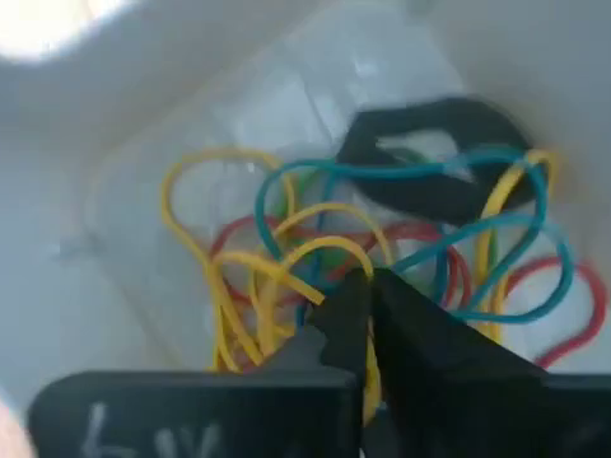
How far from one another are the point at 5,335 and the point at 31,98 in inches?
2.89

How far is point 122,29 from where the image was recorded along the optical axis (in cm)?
12.9

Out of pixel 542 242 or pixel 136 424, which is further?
pixel 542 242

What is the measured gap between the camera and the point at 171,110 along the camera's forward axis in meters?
0.129

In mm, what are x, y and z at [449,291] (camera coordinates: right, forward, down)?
(45, 127, 20)

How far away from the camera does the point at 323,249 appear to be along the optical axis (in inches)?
4.87

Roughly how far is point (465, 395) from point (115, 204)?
0.369 ft

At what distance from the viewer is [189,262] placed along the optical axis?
12.9 cm

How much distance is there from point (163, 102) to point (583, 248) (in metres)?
0.140

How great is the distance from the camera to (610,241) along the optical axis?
117 mm

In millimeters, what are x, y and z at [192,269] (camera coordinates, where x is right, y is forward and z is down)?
(-35, 129, 12)

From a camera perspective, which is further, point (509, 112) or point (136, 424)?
point (509, 112)

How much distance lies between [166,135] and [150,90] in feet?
0.050

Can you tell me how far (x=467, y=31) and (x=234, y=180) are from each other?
81 millimetres

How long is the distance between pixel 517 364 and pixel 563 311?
0.087 m

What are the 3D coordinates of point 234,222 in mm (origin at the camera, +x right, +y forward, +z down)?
(-22, 128, -2)

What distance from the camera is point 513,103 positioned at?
117 mm

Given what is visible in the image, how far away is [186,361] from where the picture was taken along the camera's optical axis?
0.428 ft

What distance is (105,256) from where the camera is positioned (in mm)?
129

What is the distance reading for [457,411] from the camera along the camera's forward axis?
56 mm
